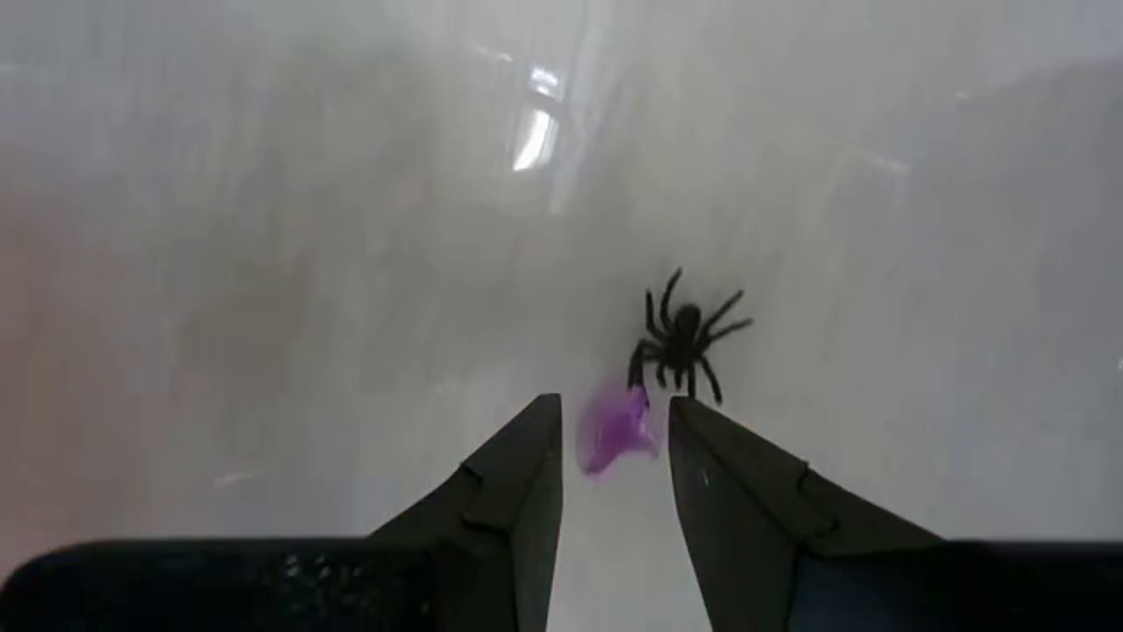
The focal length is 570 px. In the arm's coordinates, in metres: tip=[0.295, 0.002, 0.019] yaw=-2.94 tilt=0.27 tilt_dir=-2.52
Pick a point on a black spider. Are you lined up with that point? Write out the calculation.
Black spider: at (685, 339)
Going straight down, the gripper lands at: (582, 376)
Error right in the picture: about 0.025 m
Error up in the picture: about 0.008 m
Picture right, in the arm's axes = (cos(yaw), sin(yaw)) = (cos(-2.94), sin(-2.94)) = (-0.980, -0.200)
Picture up, in the arm's axes = (-sin(yaw), cos(yaw)) = (0.200, -0.980)
Move = error right * picture right + error up * picture up = 0.025 * (-0.980, -0.200) + 0.008 * (0.200, -0.980) = (-0.023, -0.013) m
New position = tip + move = (0.295, 0.002) + (-0.023, -0.013) = (0.272, -0.011) m
Length of the move = sqrt((-0.023)^2 + (-0.013)^2) = 0.026 m
Lined up (within 0.02 m)? 0.026 >= 0.02, so no
